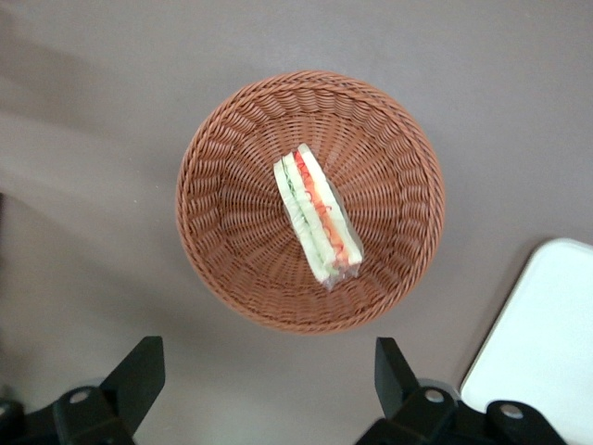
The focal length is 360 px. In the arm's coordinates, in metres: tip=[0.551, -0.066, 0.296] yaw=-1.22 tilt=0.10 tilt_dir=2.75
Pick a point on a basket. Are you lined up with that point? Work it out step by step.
Basket: pixel (235, 204)
Spot straight below the gripper: (298, 233)
Error right in the picture ≈ -0.083 m
Error up in the picture ≈ 0.013 m
Picture right, in the arm's axes = (cos(yaw), sin(yaw)) = (cos(-1.22), sin(-1.22)) = (0.344, -0.939)
Picture up, in the arm's axes = (-sin(yaw), cos(yaw)) = (0.939, 0.344)
Move = error right × picture right + error up × picture up = -0.083 × (0.344, -0.939) + 0.013 × (0.939, 0.344) = (-0.016, 0.082) m
Goal = tip + move = (0.551, -0.066) + (-0.016, 0.082) = (0.535, 0.016) m
Length of the move = √((-0.016)² + 0.082²) = 0.084 m
Lined up (within 0.02 m)? 0.084 ≥ 0.02, so no
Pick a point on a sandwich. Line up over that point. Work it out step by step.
Sandwich: pixel (318, 216)
Spot straight below the gripper: (298, 233)
Error right in the picture ≈ 0.019 m
Error up in the picture ≈ 0.017 m
Picture right, in the arm's axes = (cos(yaw), sin(yaw)) = (cos(-1.22), sin(-1.22)) = (0.344, -0.939)
Picture up, in the arm's axes = (-sin(yaw), cos(yaw)) = (0.939, 0.344)
Move = error right × picture right + error up × picture up = 0.019 × (0.344, -0.939) + 0.017 × (0.939, 0.344) = (0.022, -0.012) m
Goal = tip + move = (0.551, -0.066) + (0.022, -0.012) = (0.573, -0.078) m
Length of the move = √(0.022² + (-0.012)²) = 0.025 m
Lined up before moving (within 0.02 m)? 0.025 ≥ 0.02, so no
